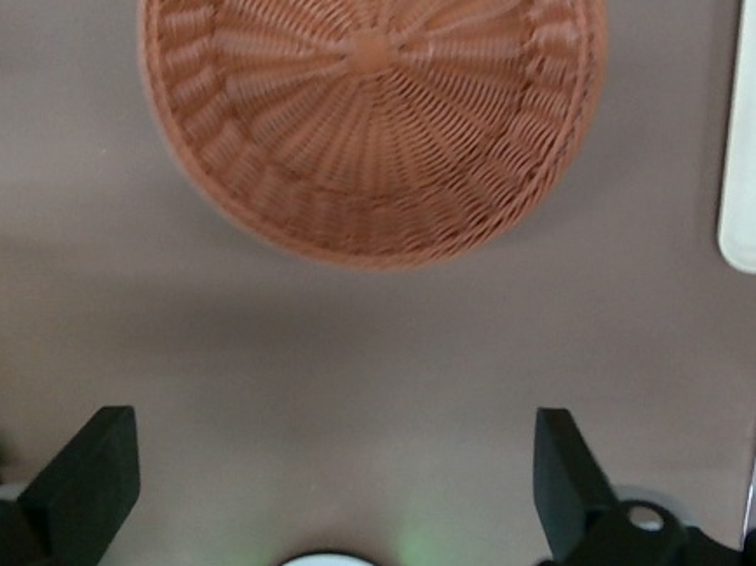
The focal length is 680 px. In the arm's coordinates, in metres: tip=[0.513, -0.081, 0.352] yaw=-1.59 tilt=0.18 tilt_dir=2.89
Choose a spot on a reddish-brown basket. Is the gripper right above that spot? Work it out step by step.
Reddish-brown basket: pixel (373, 32)
Going straight down, the gripper lands at: (390, 115)
Error right in the picture ≈ -0.011 m
Error up in the picture ≈ 0.058 m
Picture right, in the arm's axes = (cos(yaw), sin(yaw)) = (cos(-1.59), sin(-1.59)) = (-0.019, -1.000)
Picture up, in the arm's axes = (-sin(yaw), cos(yaw)) = (1.000, -0.019)
Move = error right * picture right + error up * picture up = -0.011 * (-0.019, -1.000) + 0.058 * (1.000, -0.019) = (0.058, 0.010) m
New position = tip + move = (0.513, -0.081) + (0.058, 0.010) = (0.571, -0.071) m
Distance to move = sqrt(0.058^2 + 0.010^2) = 0.059 m
Lined up (within 0.02 m)? 0.059 >= 0.02, so no
